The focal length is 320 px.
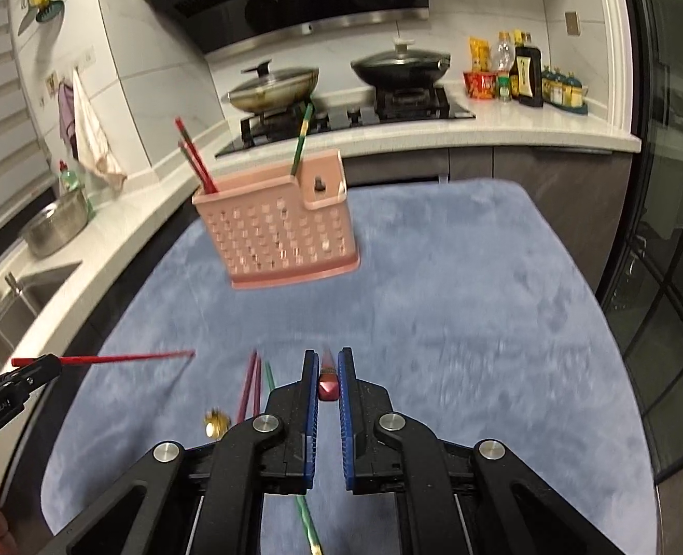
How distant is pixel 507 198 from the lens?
0.50m

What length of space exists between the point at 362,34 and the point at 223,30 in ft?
1.74

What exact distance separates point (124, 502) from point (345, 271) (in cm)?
39.2

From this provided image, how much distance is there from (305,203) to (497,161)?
1.992 feet

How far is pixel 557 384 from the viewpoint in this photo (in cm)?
24.3

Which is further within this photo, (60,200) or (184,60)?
(184,60)

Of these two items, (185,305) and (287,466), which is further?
(185,305)

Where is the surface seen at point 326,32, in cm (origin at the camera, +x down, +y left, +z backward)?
(-94.6, 4.6, -98.0)

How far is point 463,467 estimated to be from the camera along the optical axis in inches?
2.41

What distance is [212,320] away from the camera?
0.40 meters

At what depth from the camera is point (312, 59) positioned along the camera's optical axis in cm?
105.9

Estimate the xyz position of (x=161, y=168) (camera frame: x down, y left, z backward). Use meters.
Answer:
(-0.330, 0.539, -0.819)

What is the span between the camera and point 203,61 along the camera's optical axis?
102.1 centimetres

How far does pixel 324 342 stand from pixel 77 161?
1.05m

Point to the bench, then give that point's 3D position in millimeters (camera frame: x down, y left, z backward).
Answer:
(457, 296), at (22, -135, -356)

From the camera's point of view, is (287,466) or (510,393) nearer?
(287,466)

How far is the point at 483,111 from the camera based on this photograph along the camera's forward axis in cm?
80.5

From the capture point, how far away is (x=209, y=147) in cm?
102.2
